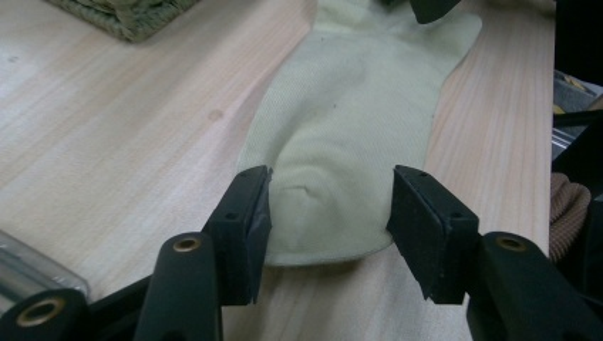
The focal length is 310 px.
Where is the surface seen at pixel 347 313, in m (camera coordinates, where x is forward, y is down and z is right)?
(0.102, 0.048, 0.016)

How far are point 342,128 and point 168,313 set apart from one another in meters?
0.096

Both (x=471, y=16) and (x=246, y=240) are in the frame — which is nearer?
(x=246, y=240)

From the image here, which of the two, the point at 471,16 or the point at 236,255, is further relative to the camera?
the point at 471,16

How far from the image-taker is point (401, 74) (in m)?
0.162

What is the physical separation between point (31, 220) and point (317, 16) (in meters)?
0.160

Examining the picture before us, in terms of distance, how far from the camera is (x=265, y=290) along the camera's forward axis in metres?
0.100

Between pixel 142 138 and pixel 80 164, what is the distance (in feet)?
0.074

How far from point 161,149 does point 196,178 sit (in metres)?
0.018

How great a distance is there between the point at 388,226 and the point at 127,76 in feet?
0.401

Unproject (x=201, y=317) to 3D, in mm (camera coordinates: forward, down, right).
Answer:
(48, 23, -15)

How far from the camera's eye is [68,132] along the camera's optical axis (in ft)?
0.373

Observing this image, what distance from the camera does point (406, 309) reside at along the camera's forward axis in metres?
0.106

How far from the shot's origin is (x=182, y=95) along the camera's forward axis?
13.1 cm

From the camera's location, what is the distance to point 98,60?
132mm

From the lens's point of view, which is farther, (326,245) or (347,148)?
(347,148)

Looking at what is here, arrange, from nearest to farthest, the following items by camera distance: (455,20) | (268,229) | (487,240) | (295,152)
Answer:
1. (487,240)
2. (268,229)
3. (295,152)
4. (455,20)

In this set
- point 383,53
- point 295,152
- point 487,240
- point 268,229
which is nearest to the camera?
point 487,240

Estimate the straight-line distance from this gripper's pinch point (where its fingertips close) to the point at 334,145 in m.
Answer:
0.016

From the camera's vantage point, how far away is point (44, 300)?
0.052 m

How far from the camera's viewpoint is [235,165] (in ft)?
0.371

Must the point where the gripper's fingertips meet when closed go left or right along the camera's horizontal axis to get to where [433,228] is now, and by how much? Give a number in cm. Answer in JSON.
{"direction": "right", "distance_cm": 2.0}

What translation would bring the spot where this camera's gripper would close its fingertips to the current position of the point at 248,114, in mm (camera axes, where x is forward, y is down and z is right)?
(21, -31, -33)

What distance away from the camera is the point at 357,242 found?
0.094 metres

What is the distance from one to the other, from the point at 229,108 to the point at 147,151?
1.48 inches

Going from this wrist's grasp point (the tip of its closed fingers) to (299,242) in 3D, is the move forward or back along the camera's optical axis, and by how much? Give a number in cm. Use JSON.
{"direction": "back", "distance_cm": 2.3}

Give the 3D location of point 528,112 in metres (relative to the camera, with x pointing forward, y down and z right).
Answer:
(0.171, -0.032, 0.127)
